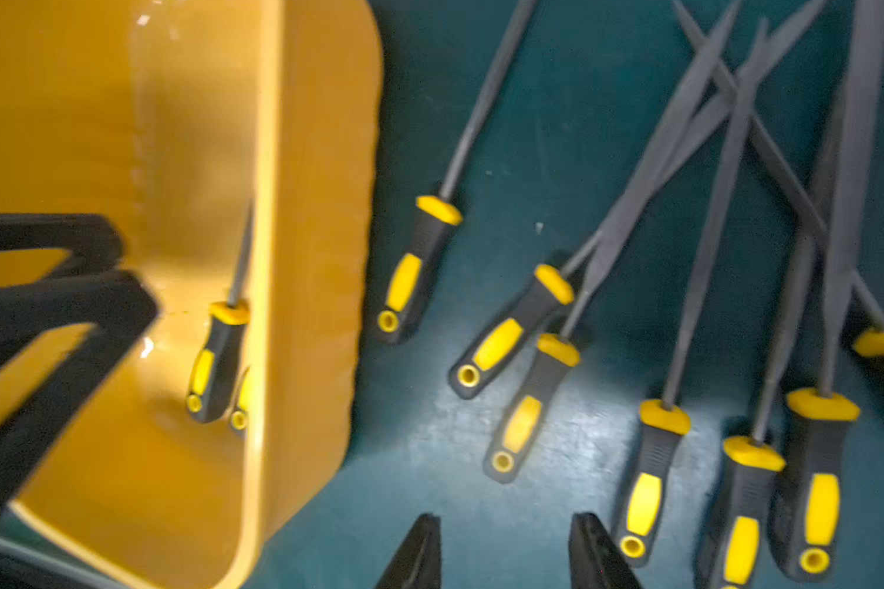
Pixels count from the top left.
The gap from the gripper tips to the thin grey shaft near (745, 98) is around 152 millimeters.
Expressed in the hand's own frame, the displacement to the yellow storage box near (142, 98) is 180 millimeters to the left, 93 millimeters up and 168 millimeters forward.
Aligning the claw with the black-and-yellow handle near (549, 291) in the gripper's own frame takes 23 millimeters to the right and 30 millimeters up.
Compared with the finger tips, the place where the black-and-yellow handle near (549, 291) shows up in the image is higher.
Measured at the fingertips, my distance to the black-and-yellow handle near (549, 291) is 86 millimeters.
